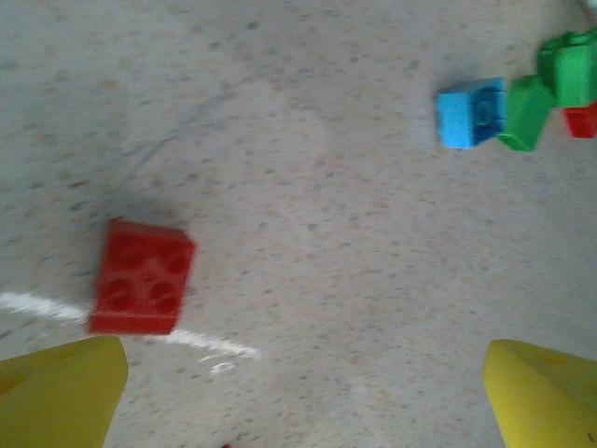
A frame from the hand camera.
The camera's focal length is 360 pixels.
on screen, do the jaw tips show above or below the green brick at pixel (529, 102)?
In the picture, the jaw tips are below the green brick at pixel (529, 102).

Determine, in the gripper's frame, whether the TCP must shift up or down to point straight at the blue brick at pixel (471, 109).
Shift up.

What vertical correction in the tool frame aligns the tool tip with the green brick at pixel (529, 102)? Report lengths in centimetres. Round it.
Approximately 4 cm up.

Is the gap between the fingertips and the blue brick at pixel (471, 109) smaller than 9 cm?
No.

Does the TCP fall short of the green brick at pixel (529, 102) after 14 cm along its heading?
Yes.

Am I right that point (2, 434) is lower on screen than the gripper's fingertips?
Yes.

